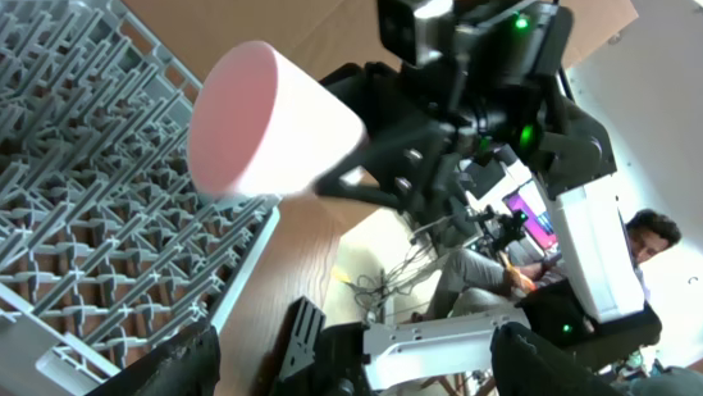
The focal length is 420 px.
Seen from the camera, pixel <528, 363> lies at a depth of 8.0 centimetres.
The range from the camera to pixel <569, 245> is 38.7 centimetres.
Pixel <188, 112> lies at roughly 73.3 centimetres from the camera.
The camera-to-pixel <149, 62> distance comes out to 69.5 centimetres.
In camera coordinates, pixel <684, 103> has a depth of 320.3 centimetres.
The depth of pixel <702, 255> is 356.3 centimetres.
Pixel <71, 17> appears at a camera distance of 62.7 centimetres.
